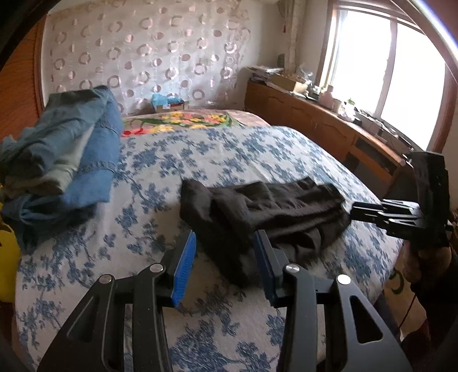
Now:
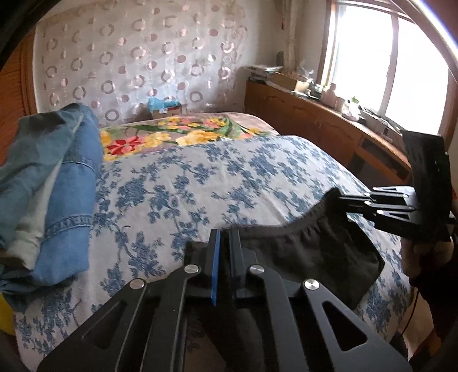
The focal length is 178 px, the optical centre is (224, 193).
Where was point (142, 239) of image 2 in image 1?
[154, 188]
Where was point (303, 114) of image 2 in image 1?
[301, 114]
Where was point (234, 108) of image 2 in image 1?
[235, 107]
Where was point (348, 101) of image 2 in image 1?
[345, 102]
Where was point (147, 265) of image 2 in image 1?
[156, 204]
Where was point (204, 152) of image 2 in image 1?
[205, 134]
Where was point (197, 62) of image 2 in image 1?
[200, 61]
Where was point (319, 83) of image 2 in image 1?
[318, 85]
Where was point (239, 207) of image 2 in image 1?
[232, 171]
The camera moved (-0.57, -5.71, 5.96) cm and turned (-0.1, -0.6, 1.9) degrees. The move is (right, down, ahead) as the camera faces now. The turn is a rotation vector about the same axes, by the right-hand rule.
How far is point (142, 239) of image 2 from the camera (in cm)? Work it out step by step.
In image 1: (154, 188)
Lens distortion: too large to triangulate
Depth ≈ 18.2 cm
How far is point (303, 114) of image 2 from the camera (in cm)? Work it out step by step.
In image 1: (301, 114)
Lens distortion: too large to triangulate
Depth ≈ 136.0 cm
